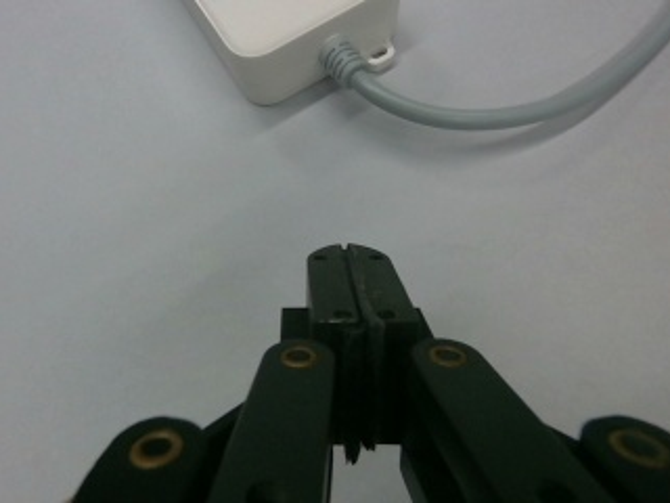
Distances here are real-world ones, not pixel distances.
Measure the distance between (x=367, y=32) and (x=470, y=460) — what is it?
161 mm

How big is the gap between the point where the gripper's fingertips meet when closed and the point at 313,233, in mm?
58

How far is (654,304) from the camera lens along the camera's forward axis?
0.15m

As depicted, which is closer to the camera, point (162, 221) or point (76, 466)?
point (76, 466)

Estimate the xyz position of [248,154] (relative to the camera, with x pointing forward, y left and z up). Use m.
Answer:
(0.182, 0.035, 0.039)

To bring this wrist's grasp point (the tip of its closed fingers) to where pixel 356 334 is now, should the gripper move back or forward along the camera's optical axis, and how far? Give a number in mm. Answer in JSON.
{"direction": "back", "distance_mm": 33}

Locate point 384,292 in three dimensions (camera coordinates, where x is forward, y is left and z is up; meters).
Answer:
(0.091, -0.010, -0.008)

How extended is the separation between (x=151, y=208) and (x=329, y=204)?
0.07 meters

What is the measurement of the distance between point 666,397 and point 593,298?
3.5 cm

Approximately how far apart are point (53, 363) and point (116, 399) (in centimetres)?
2.9

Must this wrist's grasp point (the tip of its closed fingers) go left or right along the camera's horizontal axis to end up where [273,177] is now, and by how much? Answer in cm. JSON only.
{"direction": "left", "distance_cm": 2.7}

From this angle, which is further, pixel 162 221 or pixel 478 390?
pixel 162 221

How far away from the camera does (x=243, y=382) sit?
0.15 m

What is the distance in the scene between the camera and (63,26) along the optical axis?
0.21 m

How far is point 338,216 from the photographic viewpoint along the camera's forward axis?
0.17 metres

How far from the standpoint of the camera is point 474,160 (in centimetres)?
17.5

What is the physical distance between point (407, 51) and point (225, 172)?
0.299 ft

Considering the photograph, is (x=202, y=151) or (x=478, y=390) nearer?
(x=478, y=390)

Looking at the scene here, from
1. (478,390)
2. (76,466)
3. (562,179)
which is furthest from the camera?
(562,179)

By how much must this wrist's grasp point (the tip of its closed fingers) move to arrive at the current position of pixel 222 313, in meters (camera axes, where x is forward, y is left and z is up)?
(0.047, 0.043, -0.015)

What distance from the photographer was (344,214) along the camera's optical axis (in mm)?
171

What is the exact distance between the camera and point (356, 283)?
0.311ft

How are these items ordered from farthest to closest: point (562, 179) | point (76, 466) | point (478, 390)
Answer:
point (562, 179), point (76, 466), point (478, 390)

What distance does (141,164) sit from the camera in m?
0.18

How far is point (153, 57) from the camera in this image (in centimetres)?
20.2

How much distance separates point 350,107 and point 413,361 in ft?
0.45

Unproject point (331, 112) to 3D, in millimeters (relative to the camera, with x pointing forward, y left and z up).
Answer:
(186, 2, 57)
